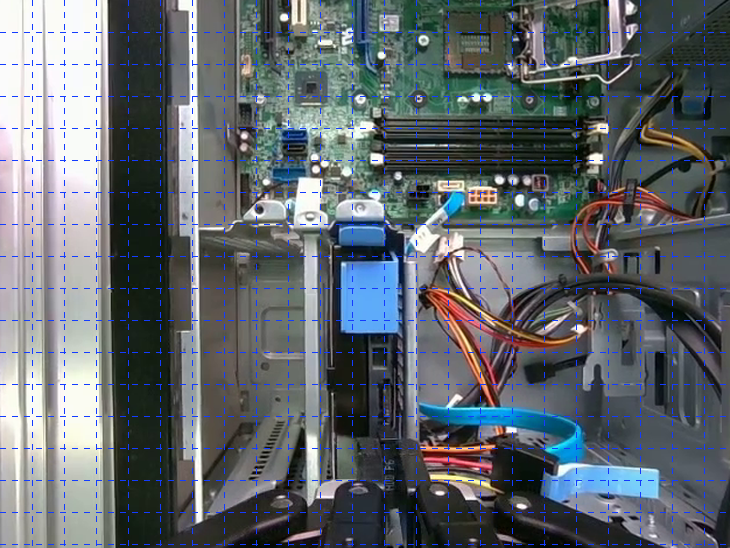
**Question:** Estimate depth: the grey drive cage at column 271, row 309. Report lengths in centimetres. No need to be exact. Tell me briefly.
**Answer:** Close to 32cm.

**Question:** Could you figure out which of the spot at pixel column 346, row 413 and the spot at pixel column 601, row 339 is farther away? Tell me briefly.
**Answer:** The spot at pixel column 601, row 339, by depth.

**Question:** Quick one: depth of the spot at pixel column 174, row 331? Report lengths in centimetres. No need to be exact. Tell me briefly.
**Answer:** 15cm or so.

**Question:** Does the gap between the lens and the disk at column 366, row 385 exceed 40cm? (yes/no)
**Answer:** No

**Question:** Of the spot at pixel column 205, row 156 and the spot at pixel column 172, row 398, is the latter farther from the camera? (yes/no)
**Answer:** No

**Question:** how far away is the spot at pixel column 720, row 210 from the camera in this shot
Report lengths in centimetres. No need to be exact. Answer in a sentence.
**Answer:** I'd estimate 32cm.

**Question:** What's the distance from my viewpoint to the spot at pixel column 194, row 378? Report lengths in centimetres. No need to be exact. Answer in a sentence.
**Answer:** It's about 16cm away.

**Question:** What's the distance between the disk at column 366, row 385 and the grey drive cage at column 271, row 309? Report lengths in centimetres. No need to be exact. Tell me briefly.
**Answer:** 16cm or so.

